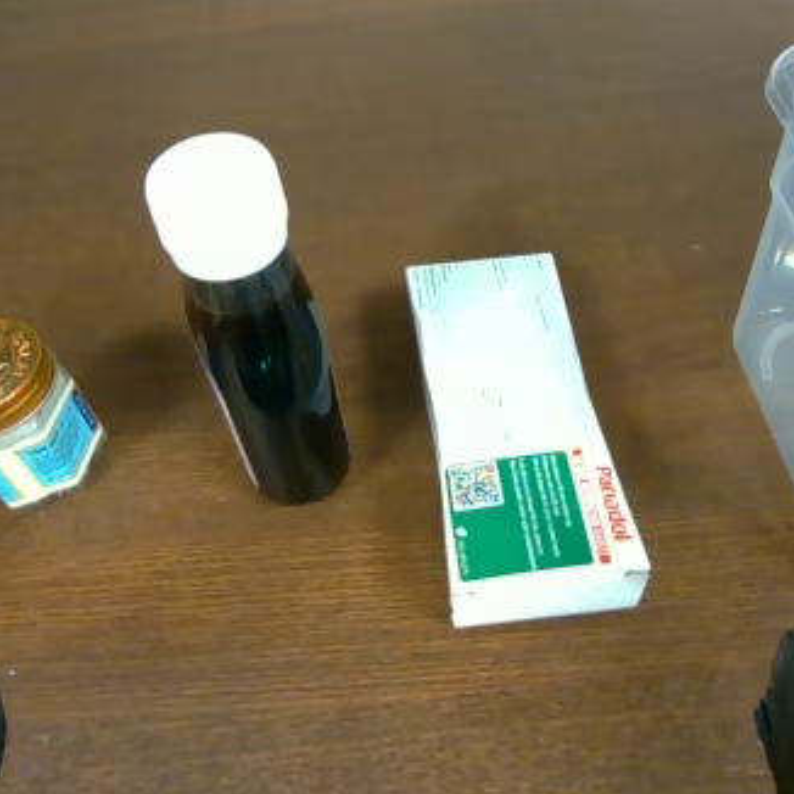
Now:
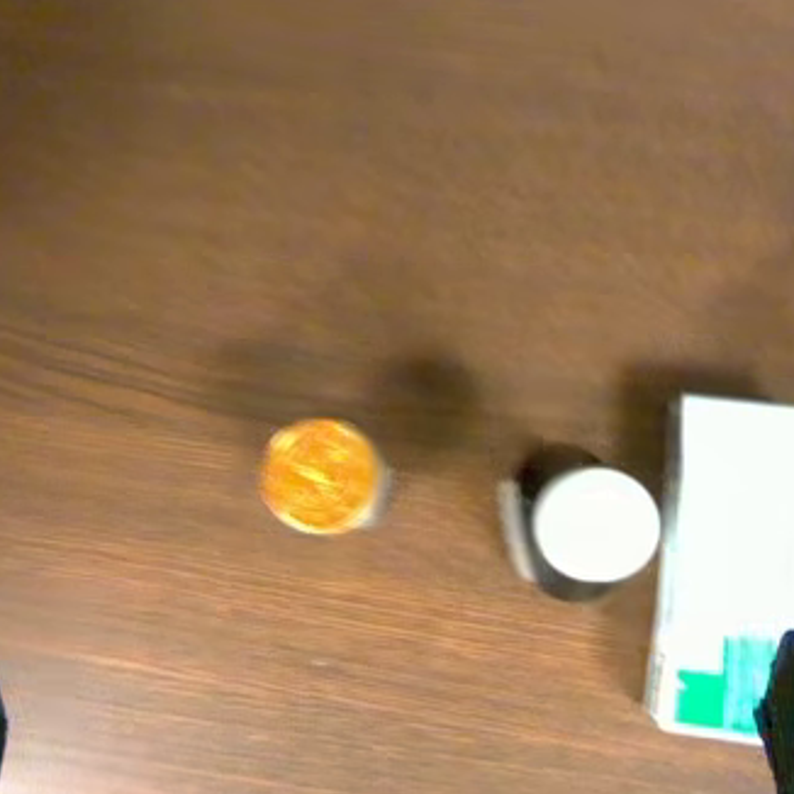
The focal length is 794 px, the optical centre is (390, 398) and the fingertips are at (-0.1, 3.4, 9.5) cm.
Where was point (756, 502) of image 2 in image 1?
[504, 332]
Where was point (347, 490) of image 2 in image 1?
[2, 373]
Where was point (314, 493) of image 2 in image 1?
out of view
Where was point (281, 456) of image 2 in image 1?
out of view
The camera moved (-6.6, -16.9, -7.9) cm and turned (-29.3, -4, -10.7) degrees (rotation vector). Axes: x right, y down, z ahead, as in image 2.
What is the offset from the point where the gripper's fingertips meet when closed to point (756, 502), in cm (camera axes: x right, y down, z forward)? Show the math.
Same point in image 1: (504, 332)
Lens distortion: small
With the camera's turn undone = (504, 332) rotated by (29.3, 4, 10.7) degrees = (647, -104)
Shift in y = -104 - 502 = -606 px
Pixels from centre = -104 - 398 = -502 px
Depth = (focal length × move down - pixels from centre × move ahead) / shift = (794 × (-16.9) - (-502) × (-7.9)) / (-606) = (-13418.6 - 3965.8) / (-606) = -17384.4 / (-606) = 28.7 cm
Right of the camera = (x - centre x) × depth / focal length = (756 - 390) × 28.7 / 794 = 13.2 cm
Down from the camera = (y - centre y) × depth / focal length = (502 - 398) × 28.7 / 794 = 3.8 cm
From the fingertips = (right, down, depth) - fingertips = (13.2, 3.8, 28.7) - (-0.1, 3.4, 9.5) = (13.3, 0.4, 19.2) cm
Would the fingertips close on that exact spot? no
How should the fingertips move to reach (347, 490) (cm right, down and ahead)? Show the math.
Same point in image 1: (2, 373)
Lens distortion: small
With the camera's turn undone = (2, 373) rotated by (29.3, 4, 10.7) degrees = (58, -155)
Shift in y = -155 - 490 = -645 px
Pixels from centre = -155 - 398 = -553 px
Depth = (focal length × move down - pixels from centre × move ahead) / shift = (794 × (-16.9) - (-553) × (-7.9)) / (-645) = (-13418.6 - 4368.7) / (-645) = -17787.3 / (-645) = 27.6 cm
Right of the camera = (x - centre x) × depth / focal length = (347 - 390) × 27.6 / 794 = -1.5 cm
Down from the camera = (y - centre y) × depth / focal length = (490 - 398) × 27.6 / 794 = 3.2 cm
From the fingertips = (right, down, depth) - fingertips = (-1.5, 3.2, 27.6) - (-0.1, 3.4, 9.5) = (-1.4, -0.2, 18.1) cm
Would the fingertips close on that exact spot? no
